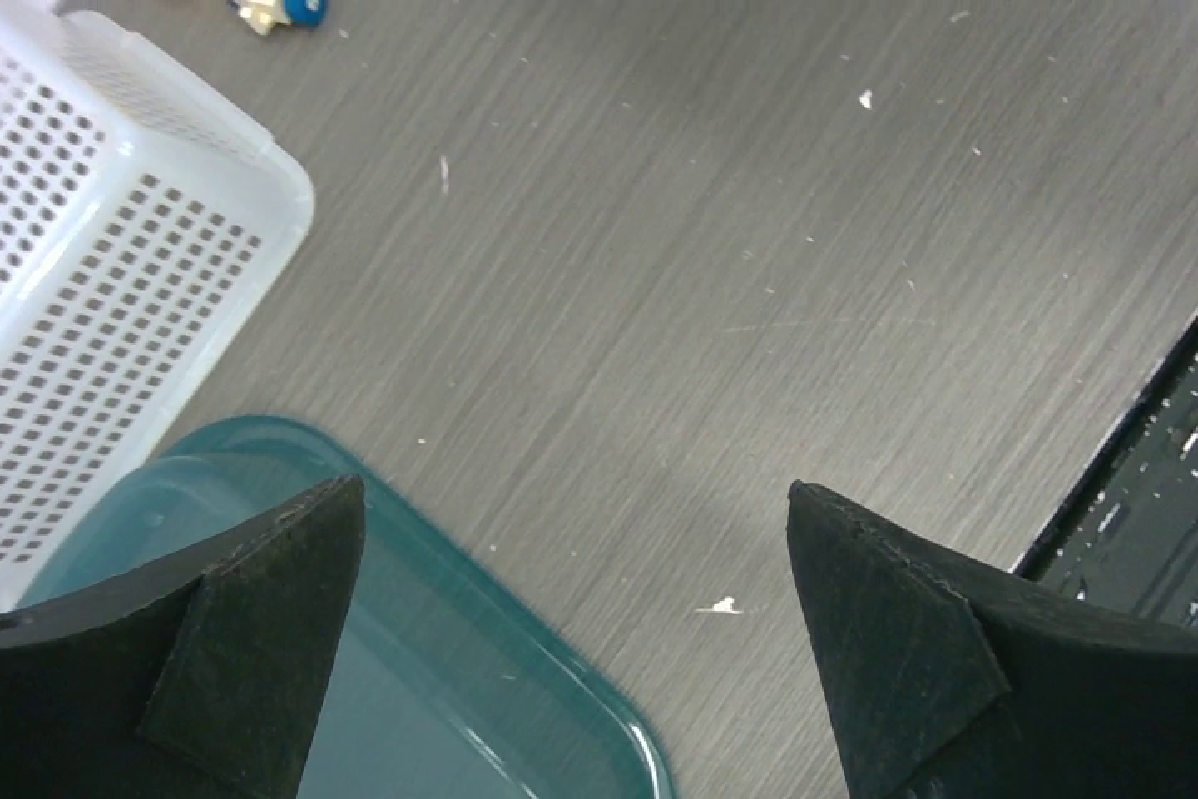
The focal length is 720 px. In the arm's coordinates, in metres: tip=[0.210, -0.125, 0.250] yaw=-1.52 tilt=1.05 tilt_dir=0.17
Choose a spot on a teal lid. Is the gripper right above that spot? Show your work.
Teal lid: at (460, 665)
Where the gripper would land: (674, 509)
Offset right in the image ~ -0.117 m
Offset up in the image ~ -0.083 m
Image right, in the arm's axes = (cos(yaw), sin(yaw)) = (cos(-1.52), sin(-1.52)) = (0.051, -0.999)
Image up, in the arm's axes = (-sin(yaw), cos(yaw)) = (0.999, 0.051)
Move = offset right * image right + offset up * image up = -0.117 * (0.051, -0.999) + (-0.083) * (0.999, 0.051) = (-0.089, 0.113) m
Goal = tip + move = (0.210, -0.125) + (-0.089, 0.113) = (0.121, -0.012) m
Distance to move = sqrt((-0.089)**2 + 0.113**2) = 0.144 m
Lined up (within 0.02 m)? 0.144 >= 0.02, so no
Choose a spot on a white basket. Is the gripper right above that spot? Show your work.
White basket: at (99, 200)
Where the gripper would land: (674, 509)
Offset right in the image ~ -0.272 m
Offset up in the image ~ 0.151 m
Image right, in the arm's axes = (cos(yaw), sin(yaw)) = (cos(-1.52), sin(-1.52)) = (0.051, -0.999)
Image up, in the arm's axes = (-sin(yaw), cos(yaw)) = (0.999, 0.051)
Move = offset right * image right + offset up * image up = -0.272 * (0.051, -0.999) + 0.151 * (0.999, 0.051) = (0.137, 0.279) m
Goal = tip + move = (0.210, -0.125) + (0.137, 0.279) = (0.347, 0.154) m
Distance to move = sqrt(0.137**2 + 0.279**2) = 0.311 m
Lined up (within 0.02 m)? 0.311 >= 0.02, so no
